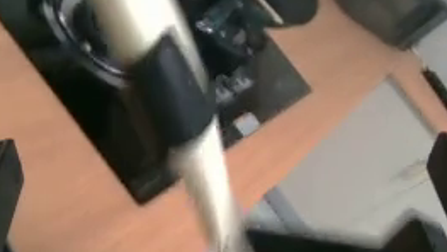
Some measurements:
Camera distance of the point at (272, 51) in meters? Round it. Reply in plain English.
The depth is 1.1 m.
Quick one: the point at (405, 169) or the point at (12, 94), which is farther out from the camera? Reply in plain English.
I'd go with the point at (405, 169).
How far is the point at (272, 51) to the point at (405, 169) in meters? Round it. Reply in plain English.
Approximately 0.8 m.
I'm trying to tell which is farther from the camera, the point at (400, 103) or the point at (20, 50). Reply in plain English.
It's the point at (400, 103).
